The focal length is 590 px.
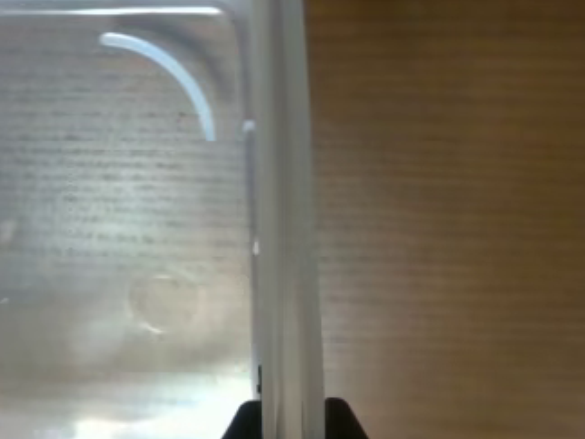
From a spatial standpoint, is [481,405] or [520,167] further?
[481,405]

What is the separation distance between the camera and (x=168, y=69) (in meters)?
0.162

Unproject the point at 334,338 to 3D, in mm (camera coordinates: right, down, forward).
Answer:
(15, 42, 204)

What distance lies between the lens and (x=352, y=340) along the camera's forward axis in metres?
0.204

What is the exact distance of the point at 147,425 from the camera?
0.203 metres

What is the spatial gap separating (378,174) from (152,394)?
106 mm

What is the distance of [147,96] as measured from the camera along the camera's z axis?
0.165 meters

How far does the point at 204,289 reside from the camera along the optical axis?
185 mm

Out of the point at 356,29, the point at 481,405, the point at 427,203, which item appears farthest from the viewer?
the point at 481,405

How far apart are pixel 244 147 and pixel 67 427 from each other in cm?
12.1

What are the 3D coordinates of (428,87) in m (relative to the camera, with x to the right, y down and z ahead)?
(0.038, -0.037, 0.166)

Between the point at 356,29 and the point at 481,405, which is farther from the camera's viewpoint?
the point at 481,405

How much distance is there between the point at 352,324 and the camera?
20.1cm

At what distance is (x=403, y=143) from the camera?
0.567 feet

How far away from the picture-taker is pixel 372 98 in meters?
0.167

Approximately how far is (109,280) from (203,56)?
0.249 ft

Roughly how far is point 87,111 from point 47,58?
0.056 feet

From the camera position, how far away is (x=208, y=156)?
6.72 inches

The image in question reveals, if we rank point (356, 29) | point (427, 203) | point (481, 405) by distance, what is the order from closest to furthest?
point (356, 29), point (427, 203), point (481, 405)

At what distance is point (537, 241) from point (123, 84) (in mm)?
136

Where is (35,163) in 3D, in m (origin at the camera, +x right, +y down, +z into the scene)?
(-0.076, -0.017, 0.172)

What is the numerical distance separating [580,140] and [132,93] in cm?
13.1

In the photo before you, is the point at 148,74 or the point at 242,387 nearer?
the point at 148,74
